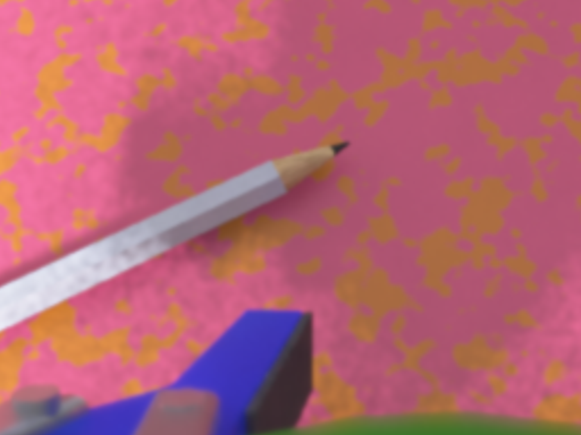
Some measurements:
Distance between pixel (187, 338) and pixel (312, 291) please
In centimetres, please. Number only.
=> 2.3
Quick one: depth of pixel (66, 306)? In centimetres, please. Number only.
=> 17.1
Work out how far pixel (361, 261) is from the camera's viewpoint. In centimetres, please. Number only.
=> 16.6
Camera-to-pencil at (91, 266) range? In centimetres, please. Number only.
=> 16.6
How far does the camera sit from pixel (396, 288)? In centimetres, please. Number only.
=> 16.2
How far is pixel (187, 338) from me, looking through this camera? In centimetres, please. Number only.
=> 16.5
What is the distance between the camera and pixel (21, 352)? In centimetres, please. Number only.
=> 16.8
